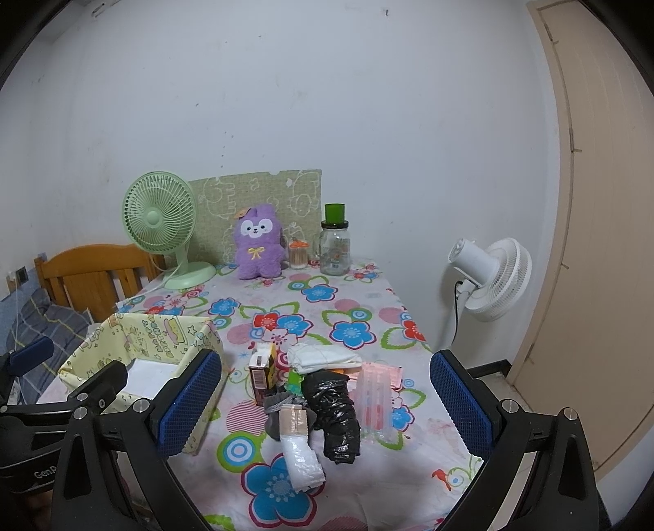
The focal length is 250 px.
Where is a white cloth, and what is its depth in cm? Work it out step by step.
Pixel: (305, 358)
Edges: (288, 360), (353, 352)
Span in pixels = √((353 − 288)² + (360 − 352)²) = 65 px
Actual span ≈ 8.6 cm
Depth = focal length × actual span ÷ span in pixels = 250 × 8.6 ÷ 65 = 33.1 cm
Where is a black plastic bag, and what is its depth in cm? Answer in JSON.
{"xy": [323, 388], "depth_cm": 25.7}
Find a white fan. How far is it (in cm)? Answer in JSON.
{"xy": [498, 273], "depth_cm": 62.4}
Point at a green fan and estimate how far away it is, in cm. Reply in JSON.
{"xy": [160, 209], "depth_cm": 48.5}
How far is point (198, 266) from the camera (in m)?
0.698
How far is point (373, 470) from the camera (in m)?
0.200
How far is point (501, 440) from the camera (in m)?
0.049
